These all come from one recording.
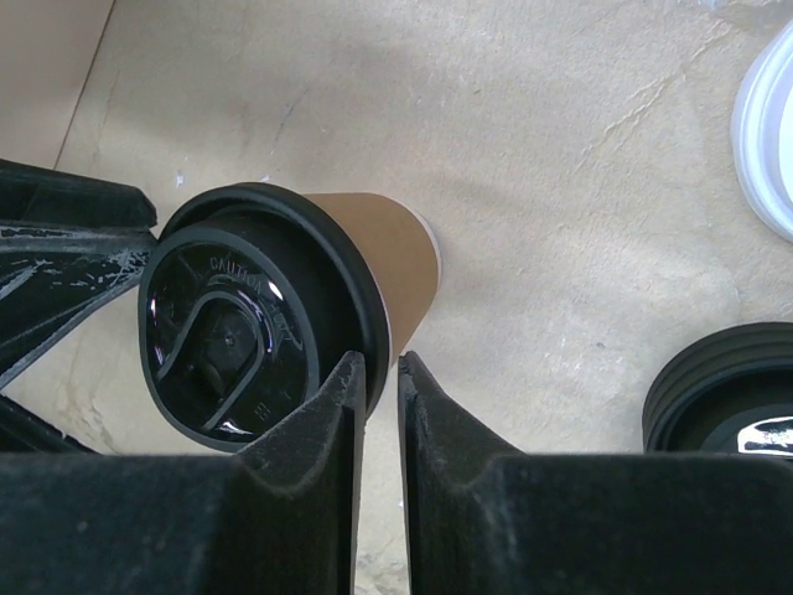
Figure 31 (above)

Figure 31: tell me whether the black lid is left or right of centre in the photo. left
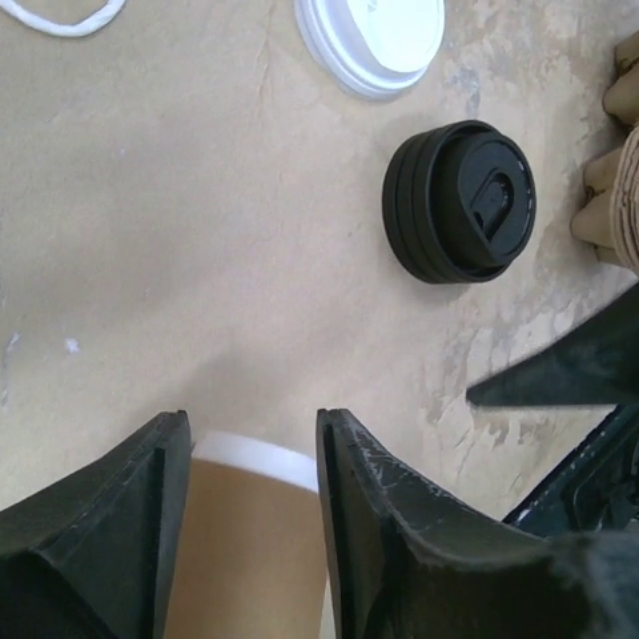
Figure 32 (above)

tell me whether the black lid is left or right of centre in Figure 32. right
